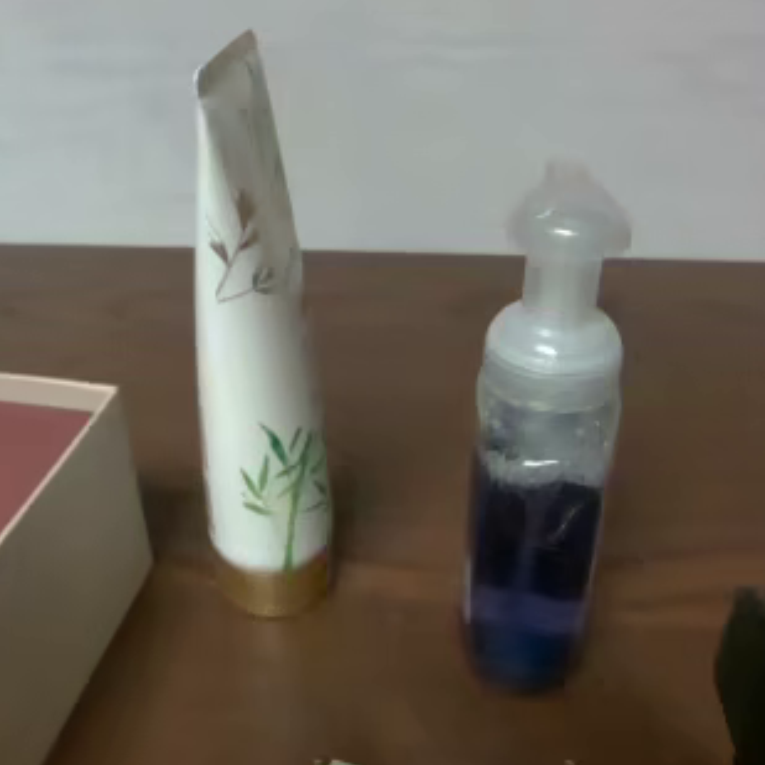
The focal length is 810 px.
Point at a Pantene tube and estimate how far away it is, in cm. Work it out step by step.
Location: (268, 496)
Opposite edges: (197, 331), (303, 320)
Apparent size = sqrt((303 - 197)**2 + (331 - 320)**2) = 107 px
Real size ~ 3.4 cm
Depth = focal length * real size / apparent size = 810 * 3.4 / 107 = 25.7 cm
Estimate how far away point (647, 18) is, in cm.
50.1
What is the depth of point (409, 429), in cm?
41.9
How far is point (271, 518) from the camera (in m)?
0.29
